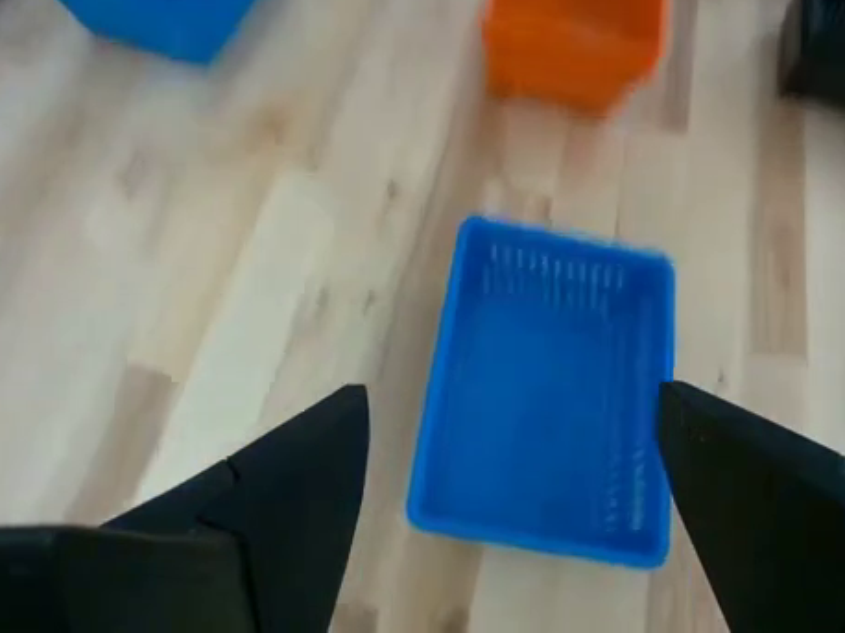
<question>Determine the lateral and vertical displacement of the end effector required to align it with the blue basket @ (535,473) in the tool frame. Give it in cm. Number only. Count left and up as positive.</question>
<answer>[-3.1, -13.9]</answer>
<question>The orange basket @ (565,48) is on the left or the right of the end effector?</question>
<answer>right</answer>
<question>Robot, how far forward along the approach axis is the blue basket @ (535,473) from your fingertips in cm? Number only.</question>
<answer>17.6</answer>
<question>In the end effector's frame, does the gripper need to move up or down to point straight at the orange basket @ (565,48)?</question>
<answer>up</answer>
